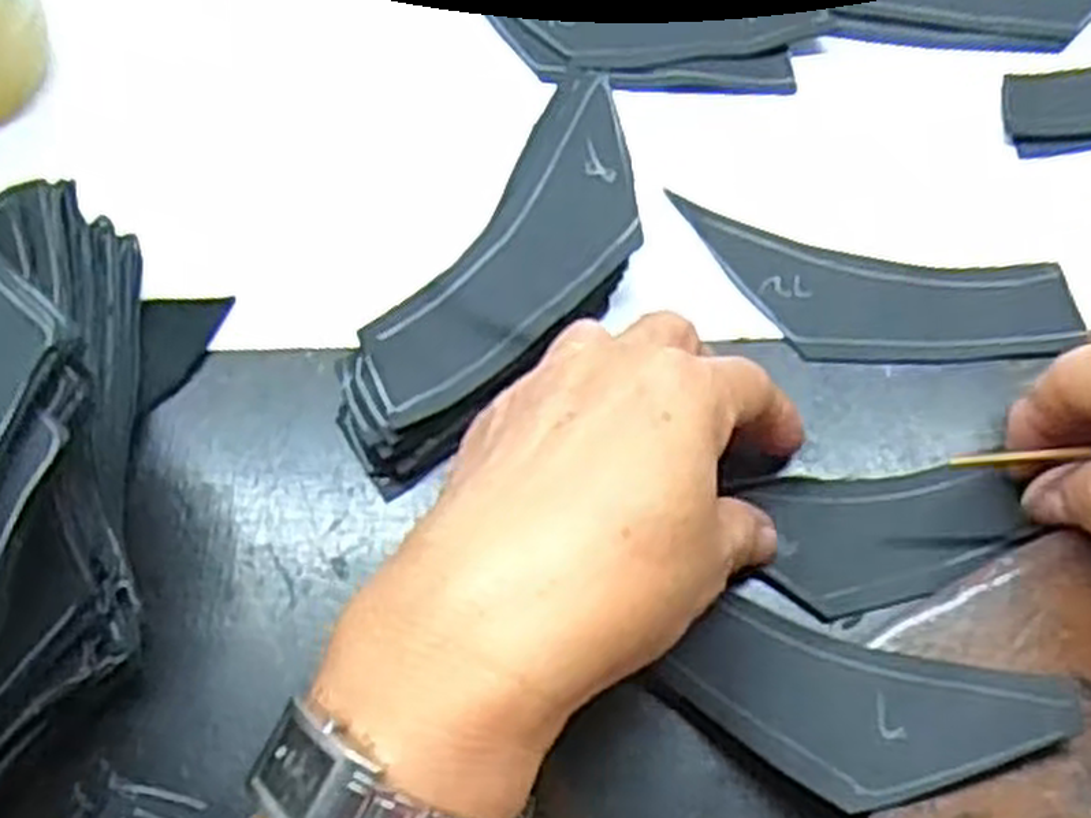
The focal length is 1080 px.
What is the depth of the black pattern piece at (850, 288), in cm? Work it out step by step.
Edges: (714, 257), (1086, 327)
Real size ≈ 12.7 cm
Apparent size = √((1086 − 714)² + (327 − 257)²) = 379 px
Depth = focal length × real size ÷ apparent size = 1080 × 12.7 ÷ 379 = 36.2 cm
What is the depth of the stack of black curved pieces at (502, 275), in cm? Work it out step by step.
Edges: (625, 140), (363, 467)
Real size ≈ 13.4 cm
Apparent size = √((625 − 363)² + (467 − 140)²) = 419 px
Depth = focal length × real size ÷ apparent size = 1080 × 13.4 ÷ 419 = 34.5 cm
